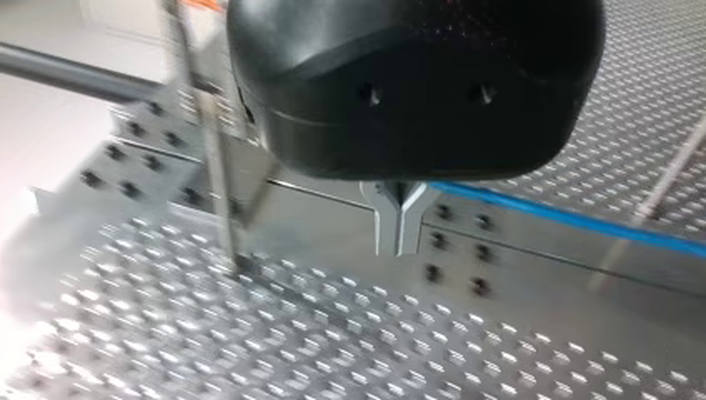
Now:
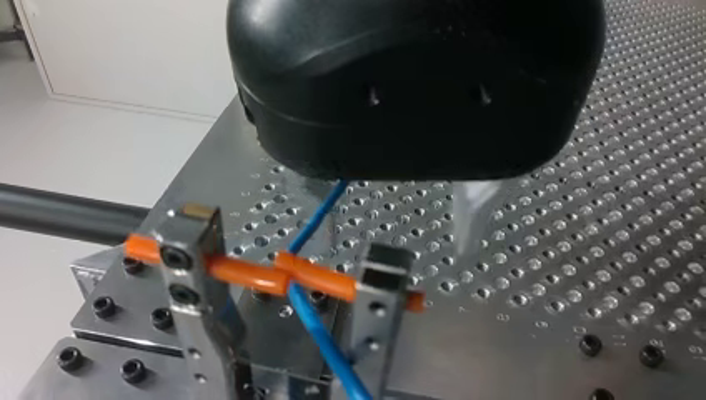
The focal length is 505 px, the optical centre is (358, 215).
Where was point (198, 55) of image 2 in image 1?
out of view
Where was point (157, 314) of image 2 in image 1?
[168, 136]
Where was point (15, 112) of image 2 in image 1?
[59, 37]
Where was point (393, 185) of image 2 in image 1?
hidden
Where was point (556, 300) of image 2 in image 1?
hidden
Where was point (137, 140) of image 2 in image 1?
[167, 73]
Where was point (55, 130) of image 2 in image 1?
[94, 57]
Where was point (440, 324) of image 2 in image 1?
hidden
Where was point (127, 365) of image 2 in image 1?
[146, 158]
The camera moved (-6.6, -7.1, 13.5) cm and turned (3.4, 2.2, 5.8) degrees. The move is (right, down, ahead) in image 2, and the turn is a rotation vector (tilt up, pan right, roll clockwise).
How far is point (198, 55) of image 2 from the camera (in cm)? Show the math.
In image 1: out of view, so can't triangulate
Estimated depth ~ 144.0 cm
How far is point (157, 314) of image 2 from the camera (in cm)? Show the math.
In image 1: (168, 136)
Lens distortion: small
With the camera's turn undone = (168, 136) rotated by (-3.4, -2.2, -5.8) degrees = (141, 186)
Parallax in y = 186 - 314 = -128 px
Pixels from centre = 186 - 215 = -29 px
Depth = (focal length * move down - pixels from centre * move ahead) / parallax = (505 * (-7.1) - (-29) * 13.5) / (-128) = (-3585.5 - (-391.5)) / (-128) = -3194 / (-128) = 25.0 cm
